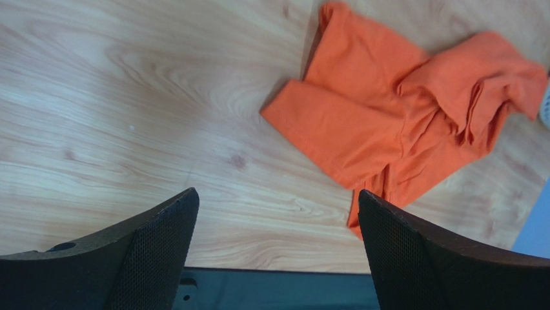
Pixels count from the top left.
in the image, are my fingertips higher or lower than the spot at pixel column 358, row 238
higher
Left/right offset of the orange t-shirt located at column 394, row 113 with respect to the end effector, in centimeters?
12.9 cm to the right
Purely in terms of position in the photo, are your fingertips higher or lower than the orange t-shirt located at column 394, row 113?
lower
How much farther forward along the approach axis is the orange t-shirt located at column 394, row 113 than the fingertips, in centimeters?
15.9 cm
